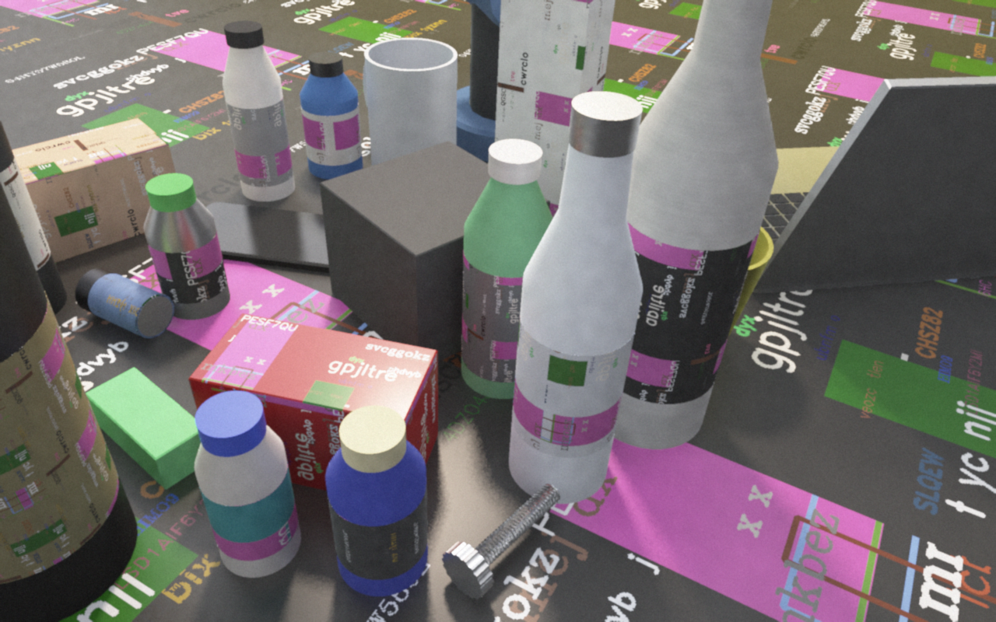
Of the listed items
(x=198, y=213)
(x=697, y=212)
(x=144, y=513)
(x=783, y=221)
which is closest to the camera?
(x=697, y=212)

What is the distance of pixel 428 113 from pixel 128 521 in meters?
0.423

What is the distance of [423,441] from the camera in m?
0.447

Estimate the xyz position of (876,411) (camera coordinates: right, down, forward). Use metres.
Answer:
(0.255, 0.068, 0.518)

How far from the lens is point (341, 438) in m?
0.347

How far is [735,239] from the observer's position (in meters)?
0.390

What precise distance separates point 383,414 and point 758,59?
24.2 cm

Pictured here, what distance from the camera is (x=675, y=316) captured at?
41.7cm

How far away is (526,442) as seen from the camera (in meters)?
0.429

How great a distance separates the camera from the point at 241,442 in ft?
1.144

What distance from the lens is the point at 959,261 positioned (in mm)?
623

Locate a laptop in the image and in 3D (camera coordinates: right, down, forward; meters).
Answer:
(891, 193), at (0.270, -0.080, 0.526)

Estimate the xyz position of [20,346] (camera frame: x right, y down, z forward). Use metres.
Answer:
(-0.189, 0.014, 0.303)

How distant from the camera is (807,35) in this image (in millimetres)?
1140

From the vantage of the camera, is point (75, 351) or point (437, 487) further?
point (75, 351)

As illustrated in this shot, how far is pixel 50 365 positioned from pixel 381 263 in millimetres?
223

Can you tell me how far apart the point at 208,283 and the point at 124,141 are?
0.167 m

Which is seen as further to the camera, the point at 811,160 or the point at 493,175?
the point at 811,160
